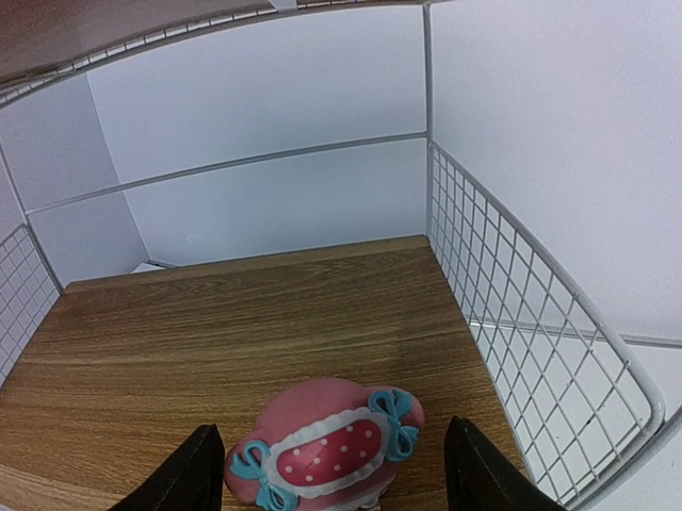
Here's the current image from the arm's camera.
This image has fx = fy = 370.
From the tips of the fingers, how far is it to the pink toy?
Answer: 2 centimetres
